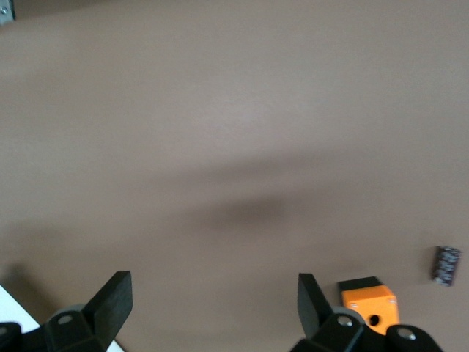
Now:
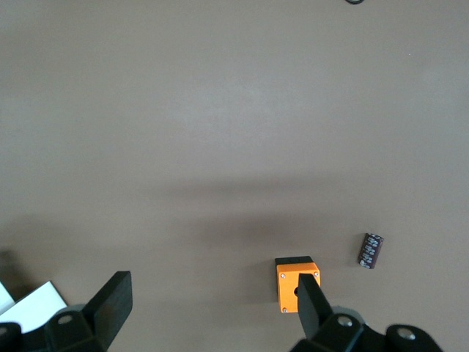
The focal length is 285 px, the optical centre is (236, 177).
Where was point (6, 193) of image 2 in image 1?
[46, 241]
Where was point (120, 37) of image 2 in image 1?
[146, 63]
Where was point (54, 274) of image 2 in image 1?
hidden
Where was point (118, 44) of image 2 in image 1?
[145, 71]
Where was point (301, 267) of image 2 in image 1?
[371, 292]
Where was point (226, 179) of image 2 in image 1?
[276, 203]
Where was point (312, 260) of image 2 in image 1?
[381, 282]
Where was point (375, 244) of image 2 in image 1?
[452, 259]
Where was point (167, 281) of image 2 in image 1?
[223, 316]
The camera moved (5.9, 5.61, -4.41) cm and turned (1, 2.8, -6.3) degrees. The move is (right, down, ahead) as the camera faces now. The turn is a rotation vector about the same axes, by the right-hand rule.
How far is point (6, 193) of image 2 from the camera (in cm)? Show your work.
Match in image 1: (46, 241)
Lens distortion: small
Corrected for the turn = (46, 241) rotated by (-1, -2.8, 6.3) degrees = (18, 226)
Disparity in y = 226 - 193 = 33 px
Pixels from centre = 226 - 177 = 49 px
Depth = (focal length × move down - pixels from centre × move ahead) / disparity = (285 × 5.61 - 49 × (-4.41)) / 33 = (1598.85 - (-216.09)) / 33 = 1814.94 / 33 = 55.0 cm
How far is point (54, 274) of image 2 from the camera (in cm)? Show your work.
Match in image 1: hidden, so can't triangulate
Estimated depth ≈ 57.1 cm
